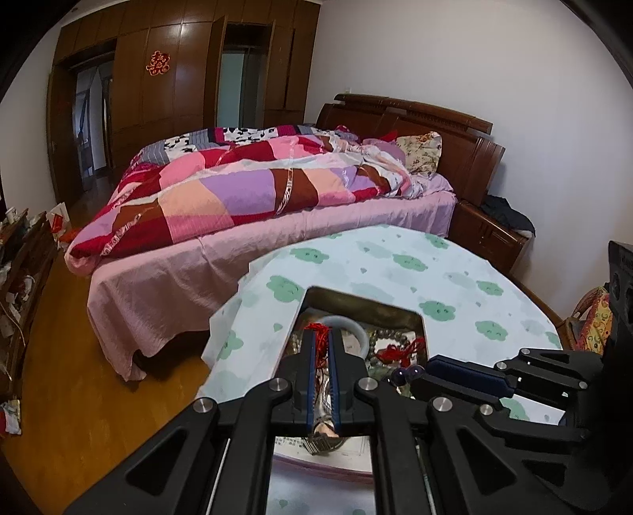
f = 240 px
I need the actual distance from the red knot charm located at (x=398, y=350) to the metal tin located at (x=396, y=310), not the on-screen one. 50 millimeters
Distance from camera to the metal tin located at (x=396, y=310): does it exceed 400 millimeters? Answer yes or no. no
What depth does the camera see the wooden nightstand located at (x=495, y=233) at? 1193 millimeters
